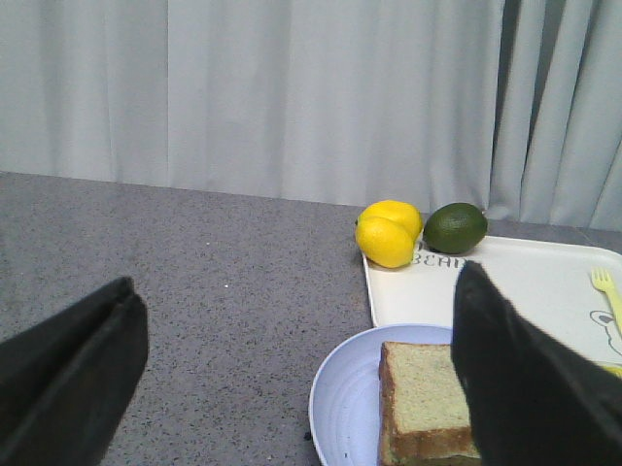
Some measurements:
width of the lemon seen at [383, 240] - 5.5 centimetres
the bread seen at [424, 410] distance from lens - 33.7 centimetres
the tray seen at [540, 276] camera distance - 63.1 centimetres
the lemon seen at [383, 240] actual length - 7.7 centimetres
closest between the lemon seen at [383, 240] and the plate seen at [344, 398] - the plate
